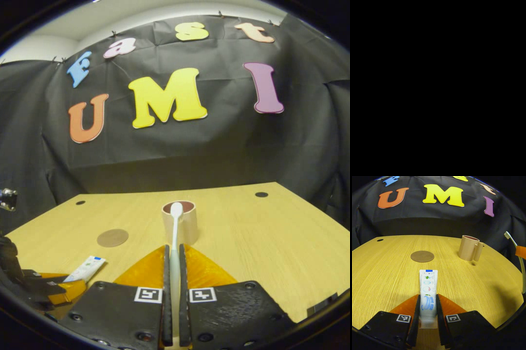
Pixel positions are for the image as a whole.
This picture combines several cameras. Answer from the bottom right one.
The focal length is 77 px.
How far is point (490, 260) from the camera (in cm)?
31.2
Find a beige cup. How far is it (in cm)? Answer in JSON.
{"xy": [467, 248], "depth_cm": 26.1}
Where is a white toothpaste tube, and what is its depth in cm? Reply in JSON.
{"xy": [428, 289], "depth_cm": 14.1}
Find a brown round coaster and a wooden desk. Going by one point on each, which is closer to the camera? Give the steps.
Brown round coaster: pixel (422, 256), depth ≈ 29.3 cm
Wooden desk: pixel (371, 272), depth ≈ 19.7 cm
Depths: 19.7 < 29.3
Answer: wooden desk
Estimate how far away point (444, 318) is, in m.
0.07
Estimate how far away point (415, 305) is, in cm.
10.3
